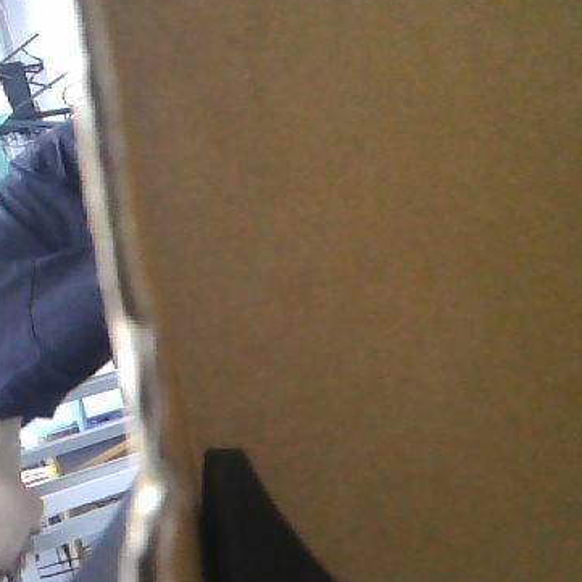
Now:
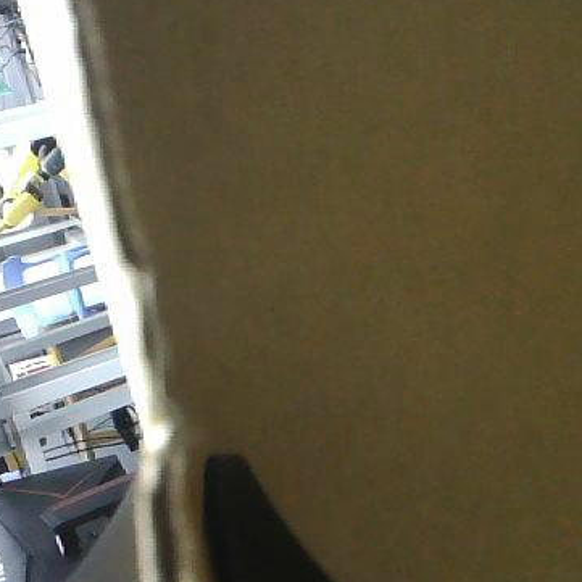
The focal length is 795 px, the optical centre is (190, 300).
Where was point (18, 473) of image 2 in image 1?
out of view
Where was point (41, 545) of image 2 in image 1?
out of view
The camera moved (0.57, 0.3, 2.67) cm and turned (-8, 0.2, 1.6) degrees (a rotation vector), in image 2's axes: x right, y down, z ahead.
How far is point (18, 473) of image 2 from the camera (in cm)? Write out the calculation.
Match in image 1: out of view, so can't triangulate
Depth by eye ~ 190.3 cm
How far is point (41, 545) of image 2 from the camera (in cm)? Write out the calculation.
Match in image 1: out of view, so can't triangulate
Depth by eye ~ 149.1 cm
